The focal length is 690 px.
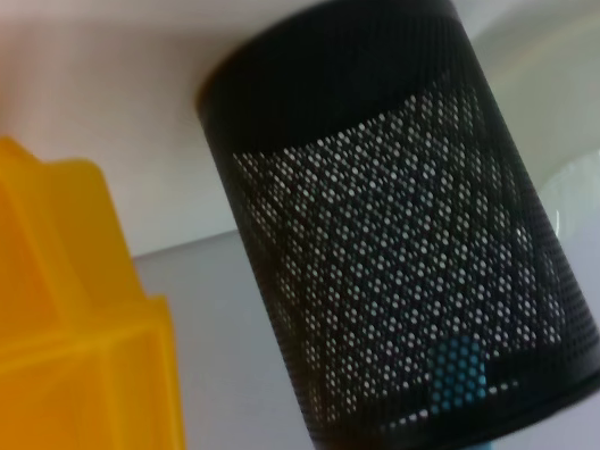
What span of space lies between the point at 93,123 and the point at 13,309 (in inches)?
3.30

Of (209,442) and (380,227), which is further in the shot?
(209,442)

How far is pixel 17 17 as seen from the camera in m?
0.129

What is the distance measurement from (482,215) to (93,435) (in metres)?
0.095

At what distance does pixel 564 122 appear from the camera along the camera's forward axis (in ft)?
0.699

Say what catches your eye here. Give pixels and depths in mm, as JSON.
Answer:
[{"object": "yellow bin", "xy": [27, 313], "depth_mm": 111}, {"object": "pen holder", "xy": [401, 244], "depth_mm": 157}]

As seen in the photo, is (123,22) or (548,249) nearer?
(123,22)

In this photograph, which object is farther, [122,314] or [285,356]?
[285,356]

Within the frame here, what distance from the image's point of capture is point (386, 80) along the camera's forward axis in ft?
0.537

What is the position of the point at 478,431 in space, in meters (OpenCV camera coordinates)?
(0.037, 0.043, 0.145)

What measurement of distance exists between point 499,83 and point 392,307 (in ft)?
0.451

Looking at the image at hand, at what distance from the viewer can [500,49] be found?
235mm

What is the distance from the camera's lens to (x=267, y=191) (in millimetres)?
170

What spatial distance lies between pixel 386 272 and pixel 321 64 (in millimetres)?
52

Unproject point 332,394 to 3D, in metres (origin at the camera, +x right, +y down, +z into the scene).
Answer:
(0.008, 0.040, 0.162)

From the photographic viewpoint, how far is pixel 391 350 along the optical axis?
6.08 inches

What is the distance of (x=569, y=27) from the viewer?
0.781 ft

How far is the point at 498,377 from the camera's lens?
0.148m
